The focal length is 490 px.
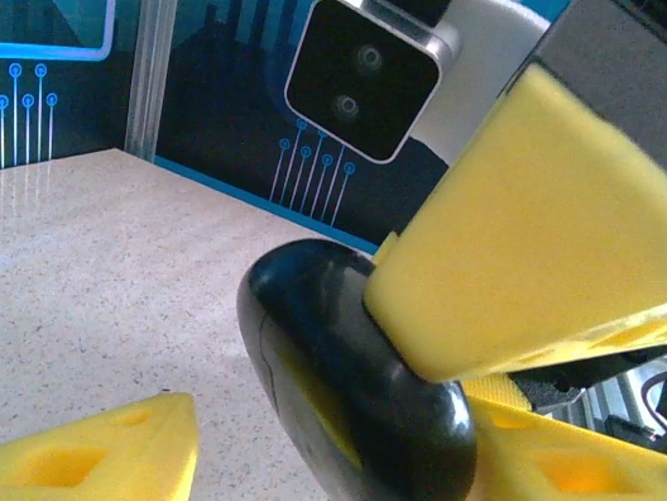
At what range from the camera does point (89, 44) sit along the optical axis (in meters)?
0.67

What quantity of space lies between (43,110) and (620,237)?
747 mm

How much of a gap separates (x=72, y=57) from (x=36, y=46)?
0.197 ft

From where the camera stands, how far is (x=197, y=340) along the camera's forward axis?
42.8cm

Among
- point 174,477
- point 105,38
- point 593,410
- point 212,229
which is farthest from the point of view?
point 105,38

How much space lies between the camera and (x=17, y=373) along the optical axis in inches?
13.35

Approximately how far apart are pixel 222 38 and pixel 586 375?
0.74 m

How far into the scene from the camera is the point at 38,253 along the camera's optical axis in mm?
473

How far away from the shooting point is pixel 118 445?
0.07m

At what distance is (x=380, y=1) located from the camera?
0.13m

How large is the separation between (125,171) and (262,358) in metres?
0.72

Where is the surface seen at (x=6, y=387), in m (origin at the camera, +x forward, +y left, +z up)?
(0.326, 0.224, -0.094)

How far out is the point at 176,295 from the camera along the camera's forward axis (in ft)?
1.57

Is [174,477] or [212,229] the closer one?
[174,477]

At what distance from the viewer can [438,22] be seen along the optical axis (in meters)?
0.14

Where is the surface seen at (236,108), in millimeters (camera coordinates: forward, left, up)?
(765, 153, 224)

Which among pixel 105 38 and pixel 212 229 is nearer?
pixel 212 229

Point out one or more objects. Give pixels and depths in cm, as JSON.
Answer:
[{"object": "black round case", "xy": [337, 418], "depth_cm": 6.2}]
